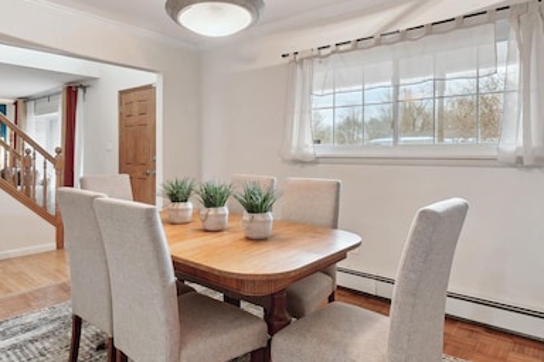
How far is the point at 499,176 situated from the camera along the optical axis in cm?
268

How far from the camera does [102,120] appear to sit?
5.52 meters

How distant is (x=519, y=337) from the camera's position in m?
2.67

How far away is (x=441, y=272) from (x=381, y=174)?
1.78 meters

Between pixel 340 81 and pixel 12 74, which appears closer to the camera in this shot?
pixel 340 81

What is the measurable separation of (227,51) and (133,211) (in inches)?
123

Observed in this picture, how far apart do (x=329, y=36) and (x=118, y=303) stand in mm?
2735

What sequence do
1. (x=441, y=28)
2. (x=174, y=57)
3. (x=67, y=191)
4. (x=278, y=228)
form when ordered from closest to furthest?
(x=67, y=191) < (x=278, y=228) < (x=441, y=28) < (x=174, y=57)

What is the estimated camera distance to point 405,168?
3021 millimetres

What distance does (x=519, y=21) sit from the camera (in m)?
2.51

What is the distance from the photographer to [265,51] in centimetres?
375

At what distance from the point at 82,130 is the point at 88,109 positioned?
0.36m

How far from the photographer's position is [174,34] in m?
3.88

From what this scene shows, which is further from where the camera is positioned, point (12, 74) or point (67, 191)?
point (12, 74)

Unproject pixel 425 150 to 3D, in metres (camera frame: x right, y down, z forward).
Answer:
(1.08, -0.23, 2.94)

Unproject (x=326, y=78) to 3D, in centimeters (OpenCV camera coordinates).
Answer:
(44, -88, 335)

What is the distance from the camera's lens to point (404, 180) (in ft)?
9.94

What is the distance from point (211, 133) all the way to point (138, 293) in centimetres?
300

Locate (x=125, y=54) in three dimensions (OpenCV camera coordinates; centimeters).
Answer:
(-142, -122, 355)

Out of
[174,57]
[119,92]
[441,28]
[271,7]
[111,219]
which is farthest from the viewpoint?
[119,92]

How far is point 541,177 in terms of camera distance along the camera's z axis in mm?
2561

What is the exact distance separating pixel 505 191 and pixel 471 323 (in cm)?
91
